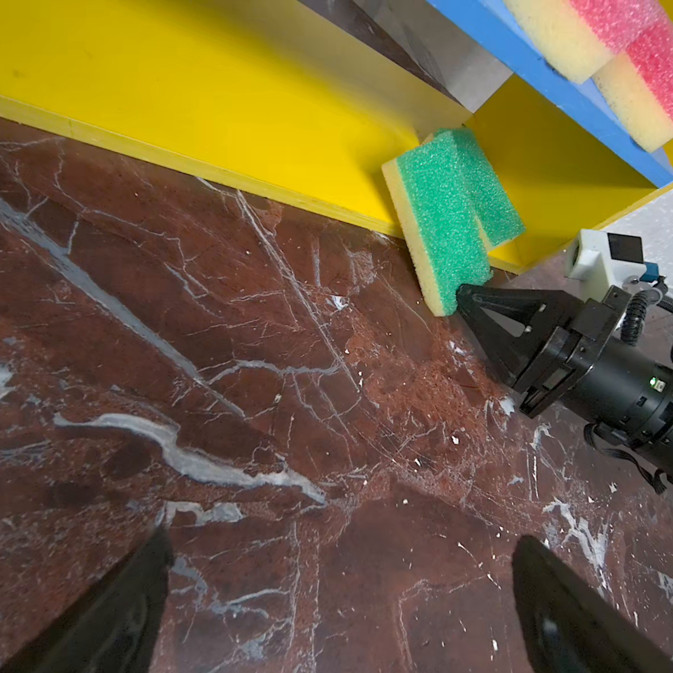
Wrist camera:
If you push the outermost sponge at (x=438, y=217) sideways from its right side, as seen from the camera, does it move away from the gripper or toward the gripper?
toward the gripper
Fill the blank with right or left so the sentence is correct for the camera view: 'The gripper is not to the ___ of the outermost sponge.'
right
